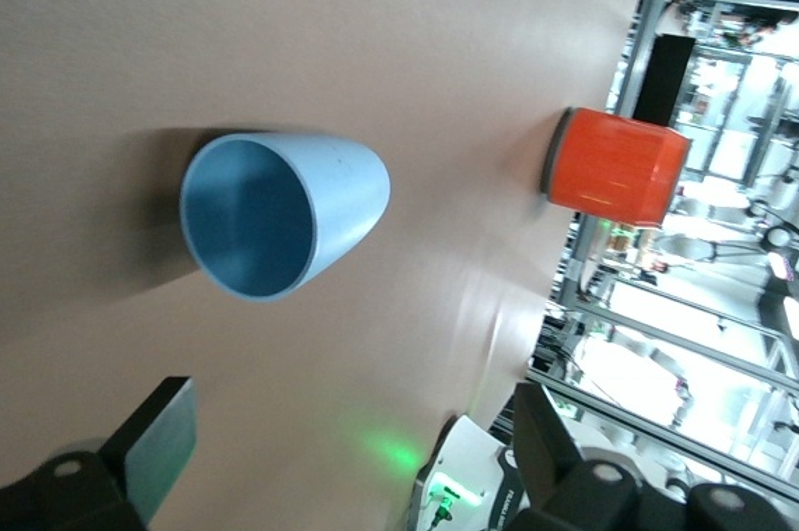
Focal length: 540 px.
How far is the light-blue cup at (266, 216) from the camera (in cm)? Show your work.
True size ≈ 10.4 cm
Edge pixels: (181, 216), (381, 216)
Size in pixels = 381 − 181 = 200 px
Depth = focal length × true size ÷ size in pixels = 540 × 10.4 ÷ 200 = 28.1 cm
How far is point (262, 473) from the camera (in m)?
0.40
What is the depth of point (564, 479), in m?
0.11
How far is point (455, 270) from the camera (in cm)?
66.0
